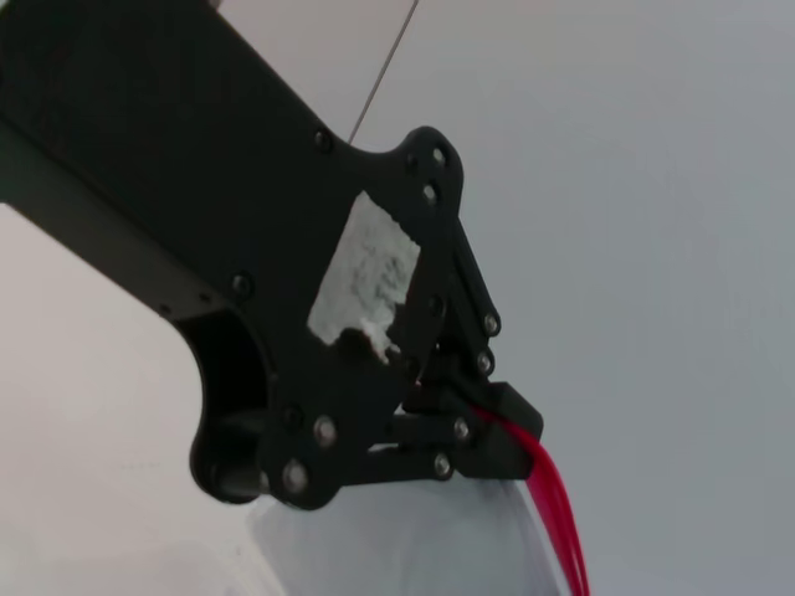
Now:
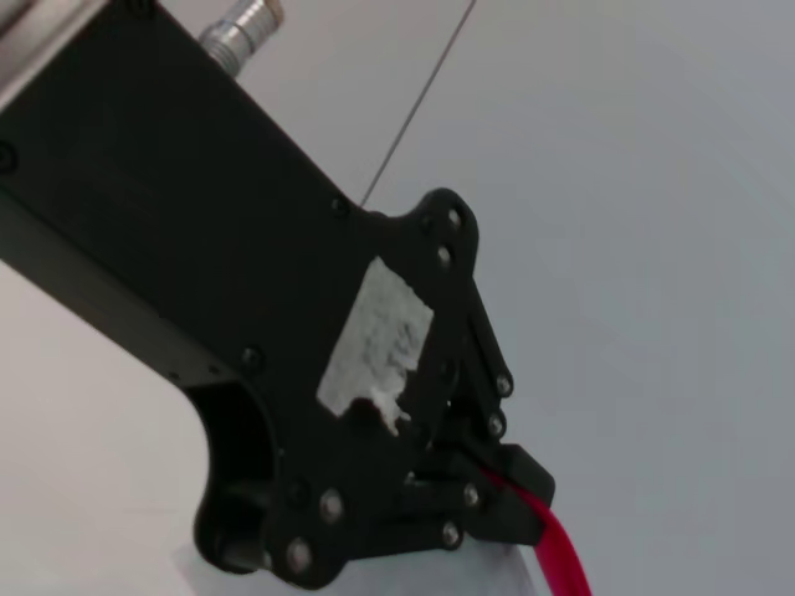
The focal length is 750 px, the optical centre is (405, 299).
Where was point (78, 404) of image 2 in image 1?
[70, 363]
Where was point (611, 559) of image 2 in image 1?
[599, 481]
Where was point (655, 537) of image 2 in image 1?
[640, 457]
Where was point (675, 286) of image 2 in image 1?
[652, 214]
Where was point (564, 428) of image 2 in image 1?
[549, 360]
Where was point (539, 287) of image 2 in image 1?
[521, 224]
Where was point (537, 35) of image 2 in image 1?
out of view
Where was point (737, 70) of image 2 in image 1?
out of view
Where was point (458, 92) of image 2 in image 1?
[433, 36]
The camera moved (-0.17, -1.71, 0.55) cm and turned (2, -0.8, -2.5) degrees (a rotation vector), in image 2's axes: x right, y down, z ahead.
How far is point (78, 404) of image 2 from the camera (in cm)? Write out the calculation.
Match in image 1: (70, 363)
Lens distortion: small
With the camera's turn undone = (70, 363) rotated by (-2, 0.8, 2.5) degrees = (78, 375)
Disparity in y = 375 − 404 = -29 px
Pixels from centre = 375 − 299 = 76 px
Depth = (focal length × move down − pixels from centre × move ahead) ÷ disparity = (750 × (-1.71) − 76 × 0.55) ÷ (-29) = (-1282.5 − 41.8) ÷ (-29) = -1324.3 ÷ (-29) = 45.7 cm
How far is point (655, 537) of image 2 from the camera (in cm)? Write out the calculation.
Match in image 1: (640, 457)
Lens distortion: small
With the camera's turn undone = (640, 457) rotated by (-2, 0.8, 2.5) degrees = (646, 496)
Disparity in y = 496 − 537 = -41 px
Pixels from centre = 496 − 299 = 197 px
Depth = (focal length × move down − pixels from centre × move ahead) ÷ disparity = (750 × (-1.71) − 197 × 0.55) ÷ (-41) = (-1282.5 − 108.35) ÷ (-41) = -1390.85 ÷ (-41) = 33.9 cm
